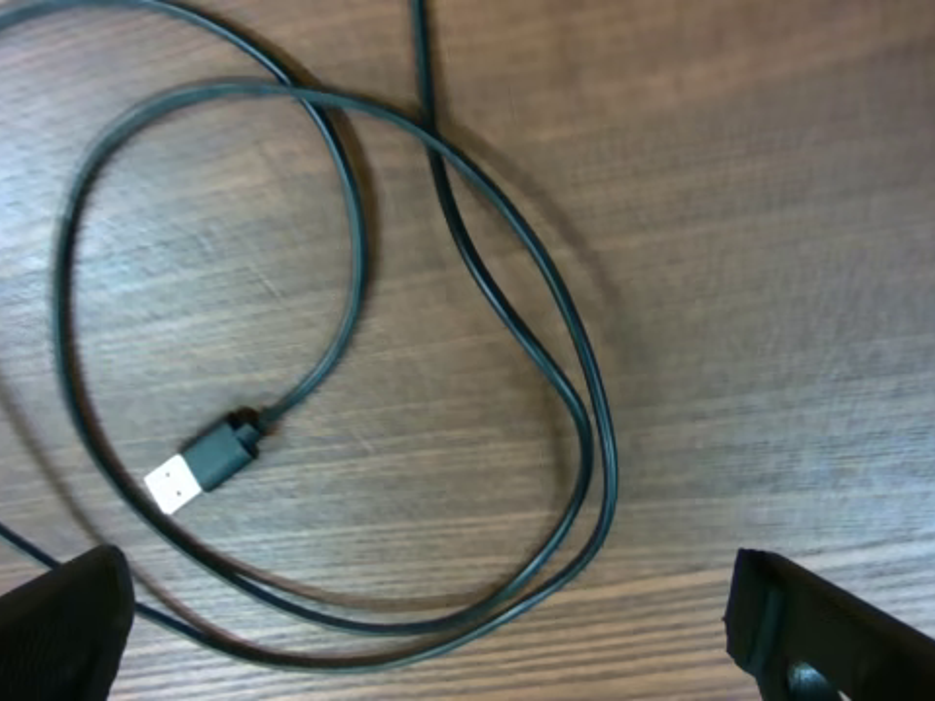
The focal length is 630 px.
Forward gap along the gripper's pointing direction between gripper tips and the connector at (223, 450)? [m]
0.068 metres
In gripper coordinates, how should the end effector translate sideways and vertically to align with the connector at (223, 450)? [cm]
Left: 5.7 centimetres, down: 2.2 centimetres
